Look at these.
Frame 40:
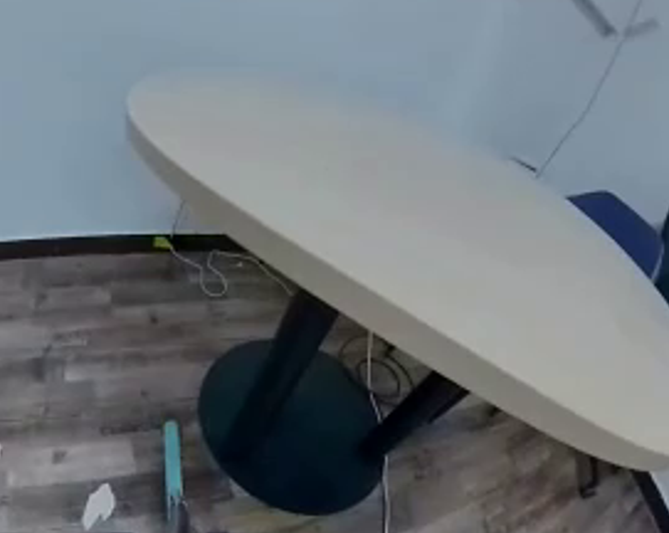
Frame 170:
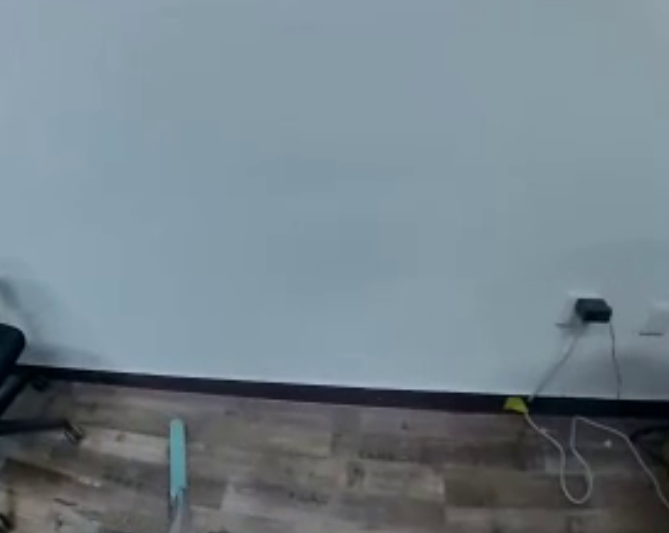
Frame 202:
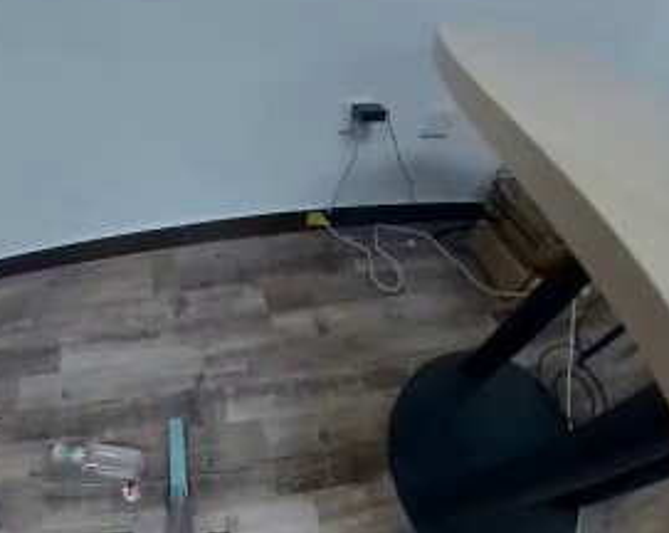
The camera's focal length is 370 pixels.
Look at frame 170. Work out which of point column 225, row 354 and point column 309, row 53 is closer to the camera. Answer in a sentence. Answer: Depth-wise, of point column 225, row 354 and point column 309, row 53, the nearer is point column 309, row 53.
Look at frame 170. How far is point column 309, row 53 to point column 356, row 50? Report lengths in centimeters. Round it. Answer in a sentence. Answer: Measured in 3D, the distance from point column 309, row 53 to point column 356, row 50 is 8 centimetres.
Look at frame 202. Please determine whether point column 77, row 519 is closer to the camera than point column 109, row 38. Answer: yes
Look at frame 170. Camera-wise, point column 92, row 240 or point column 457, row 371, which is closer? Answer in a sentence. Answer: Of point column 92, row 240 and point column 457, row 371, the one in front from the camera's view is point column 92, row 240.
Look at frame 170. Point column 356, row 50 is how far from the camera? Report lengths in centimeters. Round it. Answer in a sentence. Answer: The depth at point column 356, row 50 is 65 centimetres.
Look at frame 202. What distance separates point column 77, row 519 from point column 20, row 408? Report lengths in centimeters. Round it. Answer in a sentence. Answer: The direct distance between point column 77, row 519 and point column 20, row 408 works out to 33 centimetres.
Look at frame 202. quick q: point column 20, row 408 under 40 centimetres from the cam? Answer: no
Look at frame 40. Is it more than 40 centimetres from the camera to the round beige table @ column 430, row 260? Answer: no
